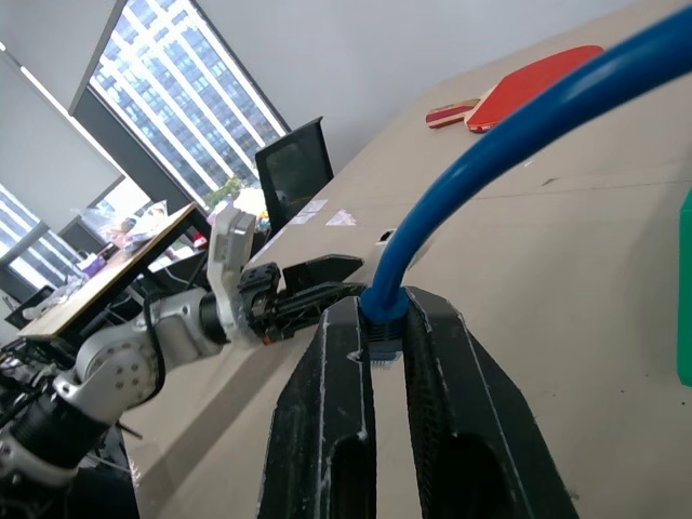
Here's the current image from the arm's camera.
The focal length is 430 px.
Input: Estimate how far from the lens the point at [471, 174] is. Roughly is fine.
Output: 6 centimetres.
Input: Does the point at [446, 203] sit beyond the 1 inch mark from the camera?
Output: yes
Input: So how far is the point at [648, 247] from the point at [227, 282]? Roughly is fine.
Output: It's about 27 centimetres.
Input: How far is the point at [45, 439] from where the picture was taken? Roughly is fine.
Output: 31 centimetres, roughly.
